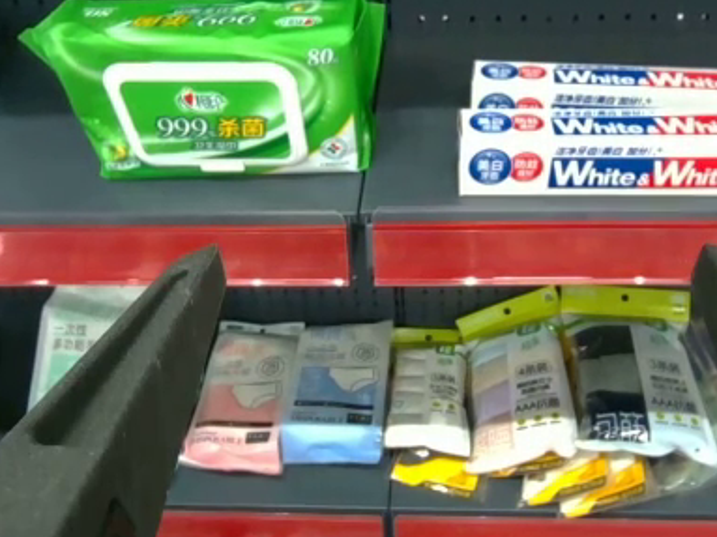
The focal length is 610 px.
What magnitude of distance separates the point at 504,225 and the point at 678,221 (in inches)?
4.21

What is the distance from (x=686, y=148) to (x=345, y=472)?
1.702 ft

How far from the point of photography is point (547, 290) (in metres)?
0.785

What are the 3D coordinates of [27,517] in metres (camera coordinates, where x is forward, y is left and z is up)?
(0.071, 0.037, -0.028)

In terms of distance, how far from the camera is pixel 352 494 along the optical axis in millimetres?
697

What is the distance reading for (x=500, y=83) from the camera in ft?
1.360

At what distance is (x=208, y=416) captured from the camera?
2.453 ft

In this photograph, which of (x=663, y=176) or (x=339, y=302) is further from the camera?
(x=339, y=302)

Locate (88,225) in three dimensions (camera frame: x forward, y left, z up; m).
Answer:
(0.405, 0.170, 0.027)

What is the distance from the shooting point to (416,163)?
1.388 feet

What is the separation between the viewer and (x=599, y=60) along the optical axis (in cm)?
53.6

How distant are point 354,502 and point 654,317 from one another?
421mm

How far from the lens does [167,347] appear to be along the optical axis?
0.102 m

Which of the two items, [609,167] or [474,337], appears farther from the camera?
[474,337]

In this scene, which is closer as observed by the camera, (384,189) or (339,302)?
(384,189)

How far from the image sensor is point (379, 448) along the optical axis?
2.317ft

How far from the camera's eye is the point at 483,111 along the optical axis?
0.380 m

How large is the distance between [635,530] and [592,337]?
0.220 m

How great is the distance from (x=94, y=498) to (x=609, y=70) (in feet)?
1.400

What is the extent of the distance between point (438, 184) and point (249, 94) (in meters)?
0.128

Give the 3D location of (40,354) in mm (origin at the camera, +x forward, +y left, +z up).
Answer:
(760, 376, -103)
